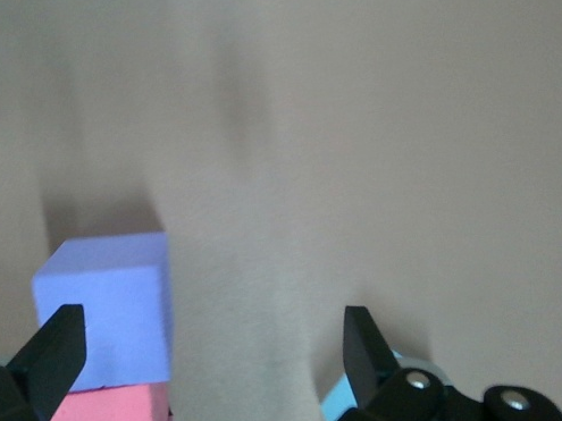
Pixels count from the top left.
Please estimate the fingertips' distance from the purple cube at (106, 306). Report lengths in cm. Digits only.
6.0
